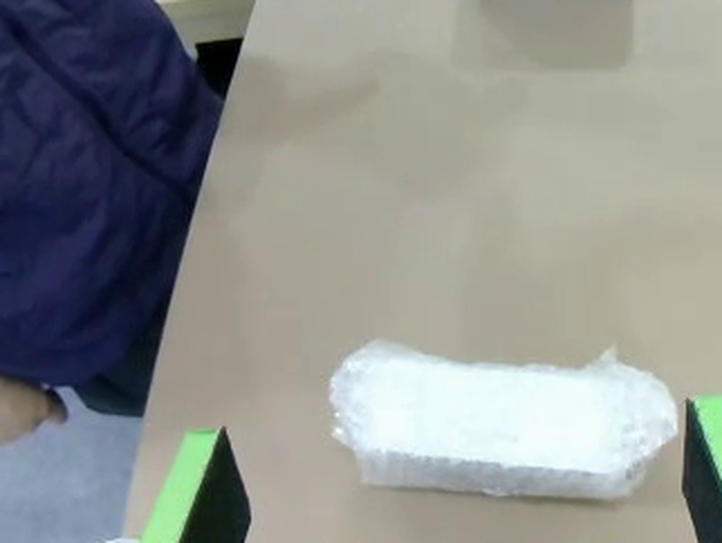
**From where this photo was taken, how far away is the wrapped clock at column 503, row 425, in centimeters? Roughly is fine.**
39 cm

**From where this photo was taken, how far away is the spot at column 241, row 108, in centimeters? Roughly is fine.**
63 cm

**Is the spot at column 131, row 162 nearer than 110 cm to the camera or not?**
yep

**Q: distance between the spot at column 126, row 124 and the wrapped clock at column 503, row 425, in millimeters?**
415 mm

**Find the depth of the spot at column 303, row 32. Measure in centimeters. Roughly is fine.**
65 cm

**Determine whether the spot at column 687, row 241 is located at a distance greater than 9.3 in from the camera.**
yep

